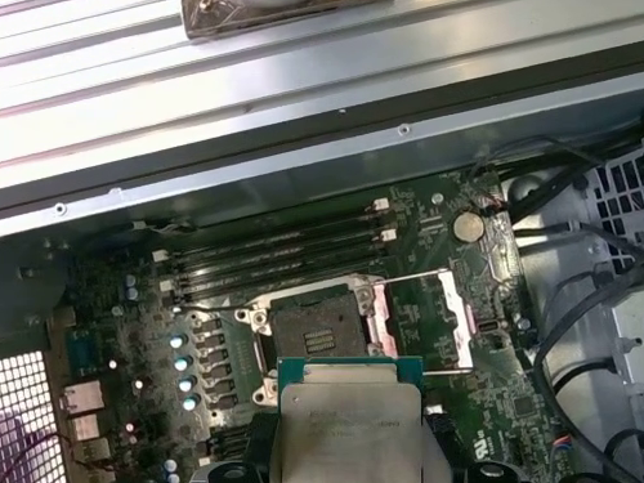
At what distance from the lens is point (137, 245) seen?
347mm

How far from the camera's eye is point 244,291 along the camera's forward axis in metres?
0.34

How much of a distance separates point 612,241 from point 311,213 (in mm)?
197

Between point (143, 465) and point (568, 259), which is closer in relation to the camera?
point (143, 465)

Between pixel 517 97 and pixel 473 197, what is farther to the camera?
pixel 473 197

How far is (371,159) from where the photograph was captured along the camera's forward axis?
0.27 m

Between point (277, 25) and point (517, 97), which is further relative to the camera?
point (277, 25)

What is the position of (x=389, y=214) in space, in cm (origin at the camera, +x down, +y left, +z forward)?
(-1.8, -4.5, 33.8)

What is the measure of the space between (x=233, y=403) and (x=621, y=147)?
0.29 meters

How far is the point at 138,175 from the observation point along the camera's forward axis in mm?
199

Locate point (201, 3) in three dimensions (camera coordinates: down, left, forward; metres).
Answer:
(-0.174, 0.088, 0.371)

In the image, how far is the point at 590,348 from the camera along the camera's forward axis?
0.35 metres

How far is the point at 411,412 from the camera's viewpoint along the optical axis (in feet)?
0.52

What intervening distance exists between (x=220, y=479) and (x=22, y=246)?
8.06 inches

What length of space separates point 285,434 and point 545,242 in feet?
0.87

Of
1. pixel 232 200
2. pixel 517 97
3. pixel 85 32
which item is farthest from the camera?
pixel 85 32

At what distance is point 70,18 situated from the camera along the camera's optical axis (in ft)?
1.24

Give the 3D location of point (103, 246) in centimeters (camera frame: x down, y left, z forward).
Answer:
(0.3, 14.0, 32.7)

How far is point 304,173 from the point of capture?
0.26 meters

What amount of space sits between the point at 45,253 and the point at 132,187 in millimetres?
117

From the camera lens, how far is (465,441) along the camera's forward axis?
1.094 feet

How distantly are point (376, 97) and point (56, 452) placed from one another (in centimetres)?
31.1

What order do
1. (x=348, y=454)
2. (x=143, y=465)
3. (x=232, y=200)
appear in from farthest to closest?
1. (x=143, y=465)
2. (x=232, y=200)
3. (x=348, y=454)
